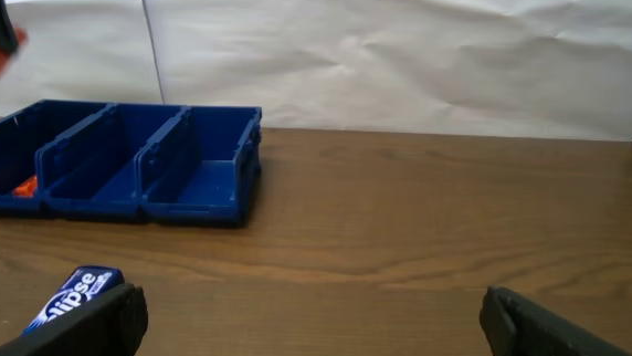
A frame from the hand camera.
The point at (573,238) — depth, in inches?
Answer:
15.0 inches
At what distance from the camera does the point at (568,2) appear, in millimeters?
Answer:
486 millimeters
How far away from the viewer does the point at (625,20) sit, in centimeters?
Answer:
49.3 centimeters
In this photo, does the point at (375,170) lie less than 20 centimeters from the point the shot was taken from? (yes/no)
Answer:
No
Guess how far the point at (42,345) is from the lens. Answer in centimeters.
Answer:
6.3 centimeters
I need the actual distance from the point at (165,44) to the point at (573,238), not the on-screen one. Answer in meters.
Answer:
0.593 meters
